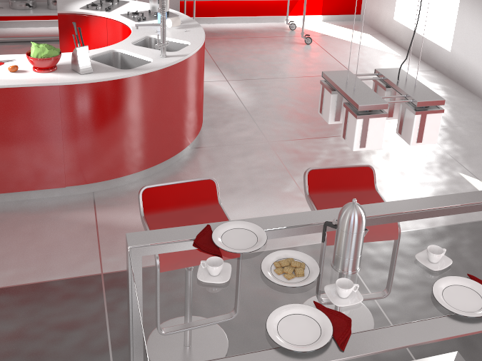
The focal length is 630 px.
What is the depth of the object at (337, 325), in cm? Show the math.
Edges: (316, 301), (344, 351)
Real size ≈ 18.6 cm
Apparent size = √((344 − 316)² + (351 − 301)²) = 57 px
Depth = focal length × real size / apparent size = 630 × 18.6 / 57 = 205.6 cm
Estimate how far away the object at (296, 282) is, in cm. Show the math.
Edges: (261, 268), (319, 268)
Real size ≈ 21.2 cm
Apparent size = 319 − 261 = 58 px
Depth = focal length × real size / apparent size = 630 × 21.2 / 58 = 230.3 cm
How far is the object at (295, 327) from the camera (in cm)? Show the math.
Edges: (266, 327), (332, 328)
Real size ≈ 21.3 cm
Apparent size = √((332 − 266)² + (328 − 327)²) = 66 px
Depth = focal length × real size / apparent size = 630 × 21.3 / 66 = 203.3 cm
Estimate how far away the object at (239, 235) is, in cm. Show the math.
Edges: (212, 236), (267, 236)
Real size ≈ 21.5 cm
Apparent size = 267 − 212 = 55 px
Depth = focal length × real size / apparent size = 630 × 21.5 / 55 = 246.3 cm
